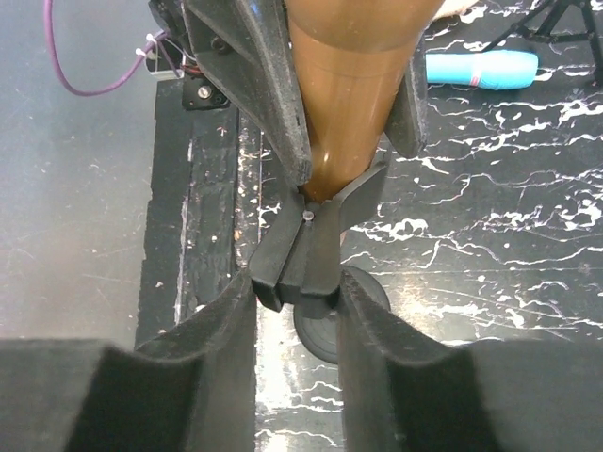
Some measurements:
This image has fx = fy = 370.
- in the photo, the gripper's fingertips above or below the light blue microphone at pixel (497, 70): below
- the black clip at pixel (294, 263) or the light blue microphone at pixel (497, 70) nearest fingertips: the black clip
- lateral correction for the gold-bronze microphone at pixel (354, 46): right
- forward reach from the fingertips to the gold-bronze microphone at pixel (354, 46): 0.9 centimetres
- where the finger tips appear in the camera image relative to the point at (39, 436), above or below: above
